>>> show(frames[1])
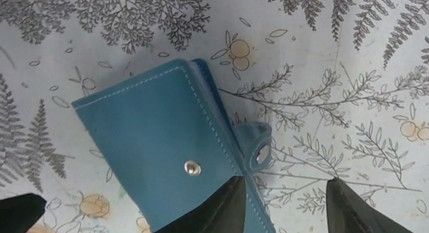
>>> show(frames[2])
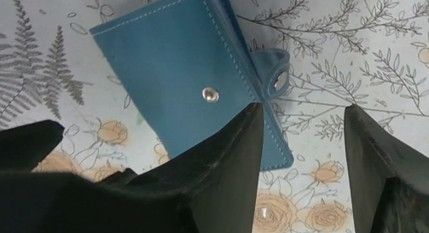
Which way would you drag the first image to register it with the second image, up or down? up
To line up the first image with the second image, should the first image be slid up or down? up
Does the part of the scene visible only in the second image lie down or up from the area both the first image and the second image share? down
